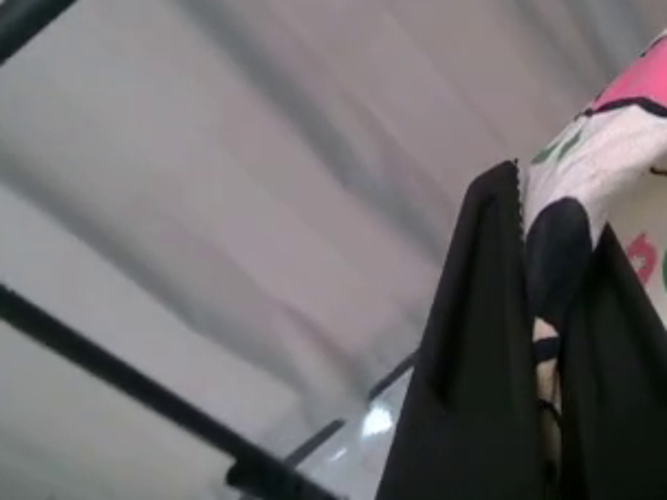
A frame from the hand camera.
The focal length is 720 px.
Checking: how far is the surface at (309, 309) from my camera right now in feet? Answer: about 4.2 feet
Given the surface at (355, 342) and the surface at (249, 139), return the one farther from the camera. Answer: the surface at (355, 342)
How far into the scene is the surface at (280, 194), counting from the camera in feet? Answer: about 3.8 feet
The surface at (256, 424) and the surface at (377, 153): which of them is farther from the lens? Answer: the surface at (256, 424)
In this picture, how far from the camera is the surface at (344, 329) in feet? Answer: about 4.4 feet
